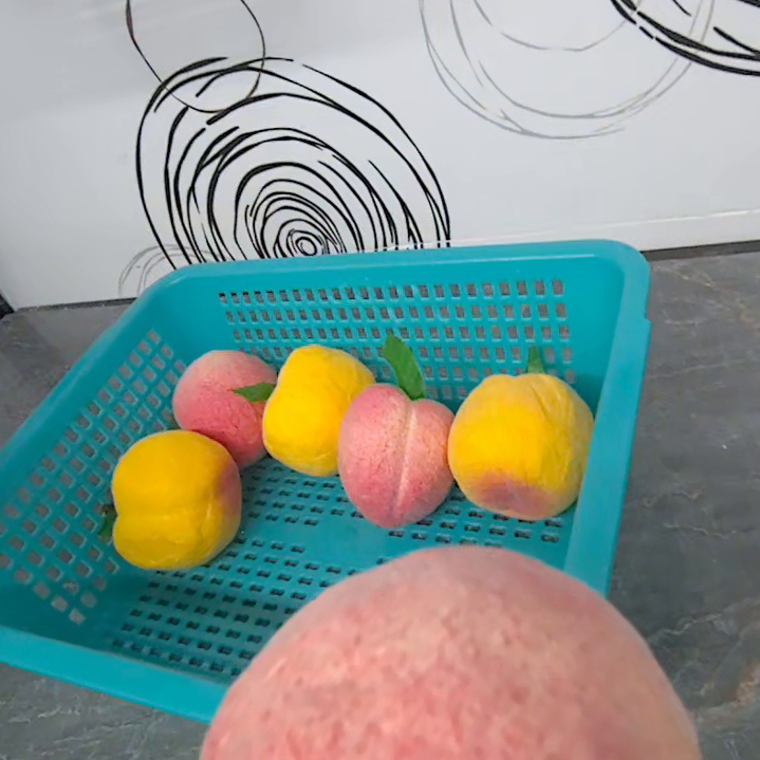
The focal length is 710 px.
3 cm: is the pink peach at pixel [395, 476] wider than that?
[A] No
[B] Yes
[B]
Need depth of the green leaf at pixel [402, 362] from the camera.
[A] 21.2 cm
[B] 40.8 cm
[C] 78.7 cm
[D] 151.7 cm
[B]
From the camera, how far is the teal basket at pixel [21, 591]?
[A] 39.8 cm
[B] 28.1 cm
[A]
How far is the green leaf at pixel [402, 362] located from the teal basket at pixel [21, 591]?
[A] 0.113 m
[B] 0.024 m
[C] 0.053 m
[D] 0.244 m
[D]
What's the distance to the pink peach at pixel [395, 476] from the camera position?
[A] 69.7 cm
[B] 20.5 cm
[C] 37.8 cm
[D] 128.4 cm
[C]
